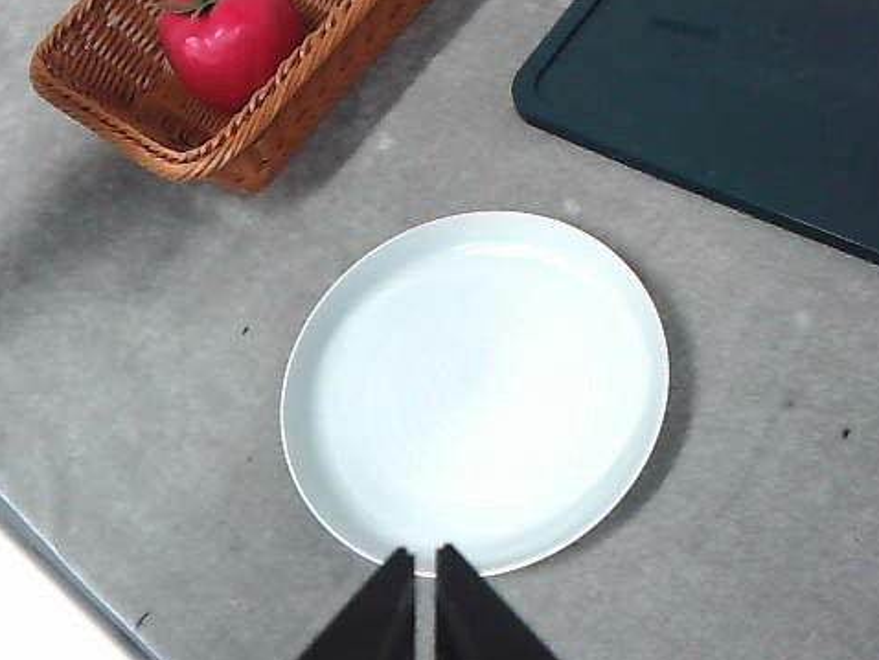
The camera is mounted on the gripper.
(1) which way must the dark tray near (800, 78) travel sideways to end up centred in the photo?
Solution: left
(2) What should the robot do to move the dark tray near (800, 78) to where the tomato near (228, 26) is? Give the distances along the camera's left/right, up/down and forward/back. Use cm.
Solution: 29.9 to the left; 5.3 up; 6.6 forward
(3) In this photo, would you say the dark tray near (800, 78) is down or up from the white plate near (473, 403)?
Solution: up
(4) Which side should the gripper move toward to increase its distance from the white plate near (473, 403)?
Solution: left
